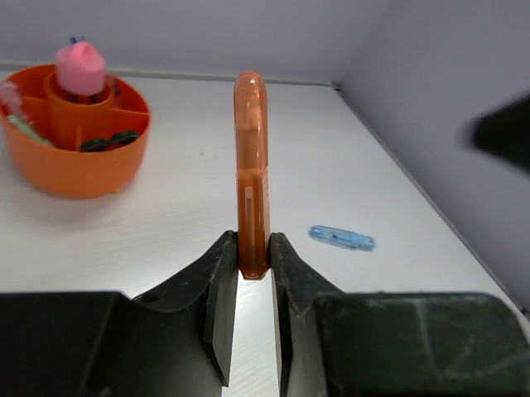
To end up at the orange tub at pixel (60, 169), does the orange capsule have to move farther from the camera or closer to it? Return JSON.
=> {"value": "farther"}
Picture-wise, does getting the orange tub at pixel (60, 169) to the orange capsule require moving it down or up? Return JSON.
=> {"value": "up"}
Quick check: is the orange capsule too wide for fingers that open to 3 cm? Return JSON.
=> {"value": false}
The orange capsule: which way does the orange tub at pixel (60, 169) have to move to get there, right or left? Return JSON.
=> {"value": "right"}
